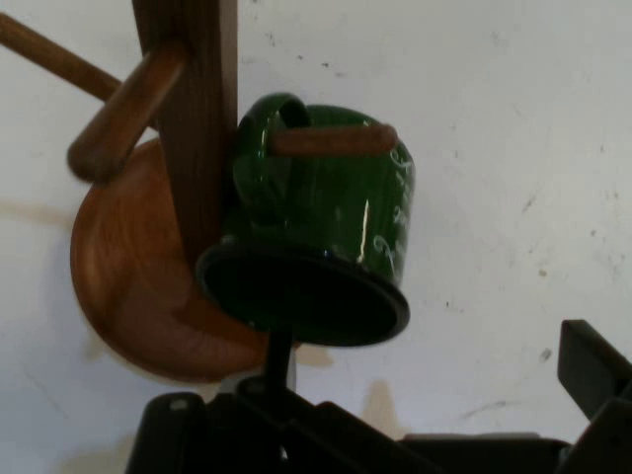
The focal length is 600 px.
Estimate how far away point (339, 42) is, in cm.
42.4
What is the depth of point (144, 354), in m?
0.317
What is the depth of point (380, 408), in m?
0.331
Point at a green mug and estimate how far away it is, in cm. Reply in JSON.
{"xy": [306, 262], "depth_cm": 21.7}
